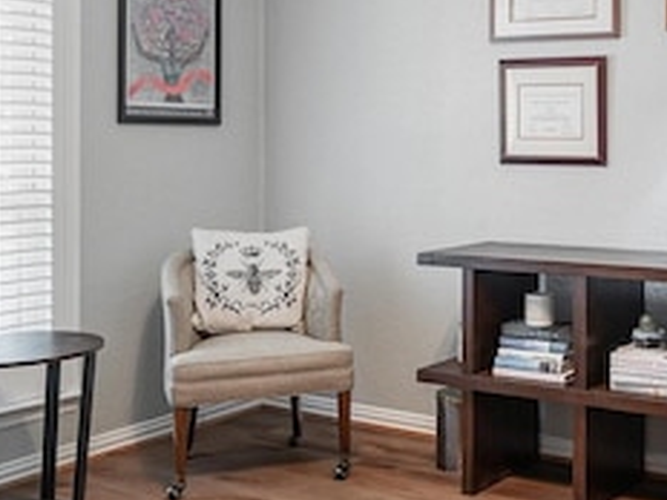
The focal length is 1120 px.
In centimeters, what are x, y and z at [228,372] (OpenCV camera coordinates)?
(-34, 41, 401)

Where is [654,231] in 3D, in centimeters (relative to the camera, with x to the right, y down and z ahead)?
(114, -6, 387)

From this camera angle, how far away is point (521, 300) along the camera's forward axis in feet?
13.3

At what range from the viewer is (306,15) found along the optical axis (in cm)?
489

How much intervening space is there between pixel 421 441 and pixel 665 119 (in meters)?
1.63

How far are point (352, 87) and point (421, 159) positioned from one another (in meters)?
0.47

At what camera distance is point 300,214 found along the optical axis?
4.98 metres

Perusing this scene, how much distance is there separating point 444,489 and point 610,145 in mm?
1360

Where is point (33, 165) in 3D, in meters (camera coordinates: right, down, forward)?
(-1.05, -0.31, 4.25)

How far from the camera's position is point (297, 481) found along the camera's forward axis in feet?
13.6

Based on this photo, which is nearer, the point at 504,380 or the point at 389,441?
the point at 504,380

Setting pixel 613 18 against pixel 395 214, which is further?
pixel 395 214

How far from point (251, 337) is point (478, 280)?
3.04 ft

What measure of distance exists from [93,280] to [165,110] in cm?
74

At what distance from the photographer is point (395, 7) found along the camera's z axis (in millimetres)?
4568

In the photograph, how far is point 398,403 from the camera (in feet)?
15.4

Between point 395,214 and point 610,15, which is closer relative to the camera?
point 610,15

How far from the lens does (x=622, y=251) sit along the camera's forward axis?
152 inches

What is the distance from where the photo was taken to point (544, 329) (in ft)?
12.4

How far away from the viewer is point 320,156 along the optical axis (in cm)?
489

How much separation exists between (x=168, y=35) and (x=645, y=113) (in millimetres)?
1964
